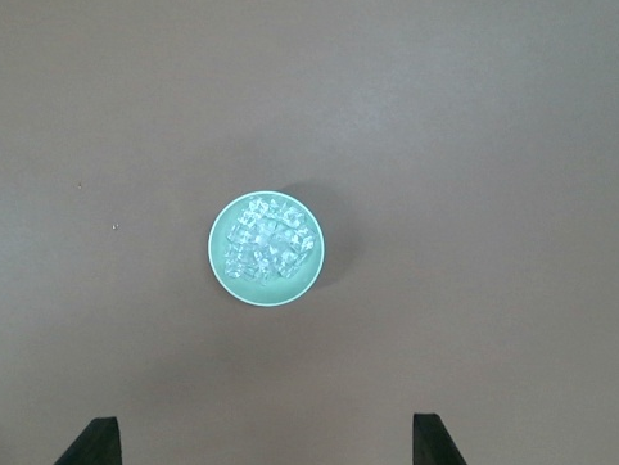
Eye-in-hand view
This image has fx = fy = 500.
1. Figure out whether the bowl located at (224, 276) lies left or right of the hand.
left
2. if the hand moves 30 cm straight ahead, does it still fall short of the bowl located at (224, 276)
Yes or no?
yes
